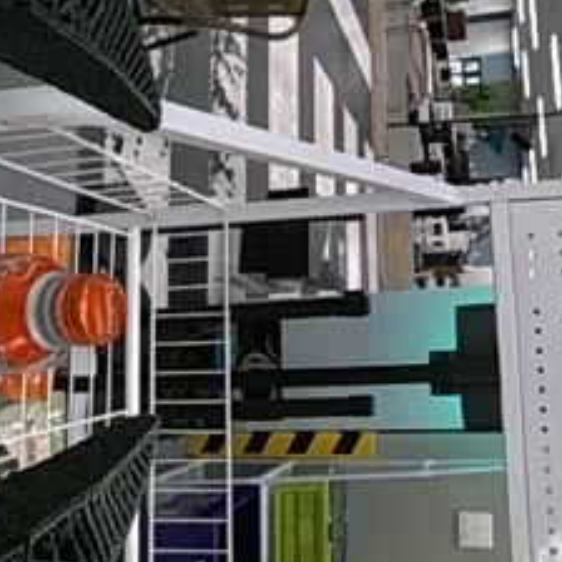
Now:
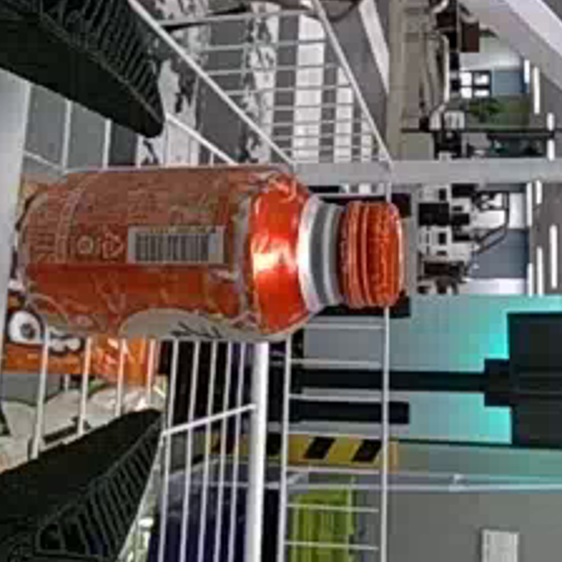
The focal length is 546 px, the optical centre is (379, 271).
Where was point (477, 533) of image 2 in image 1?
[455, 515]
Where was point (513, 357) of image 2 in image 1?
[460, 348]
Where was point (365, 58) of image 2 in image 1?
[344, 58]
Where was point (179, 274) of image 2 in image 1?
out of view
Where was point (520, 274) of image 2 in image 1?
hidden
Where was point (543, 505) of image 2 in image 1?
hidden
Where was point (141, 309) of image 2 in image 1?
out of view
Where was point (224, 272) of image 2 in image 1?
out of view
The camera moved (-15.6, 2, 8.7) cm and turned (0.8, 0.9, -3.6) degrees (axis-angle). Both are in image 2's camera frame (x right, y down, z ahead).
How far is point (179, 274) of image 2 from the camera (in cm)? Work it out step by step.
Match in image 1: out of view, so can't triangulate
Depth: about 17.6 cm
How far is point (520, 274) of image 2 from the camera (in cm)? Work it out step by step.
Match in image 1: hidden, so can't triangulate
Depth: about 822.7 cm
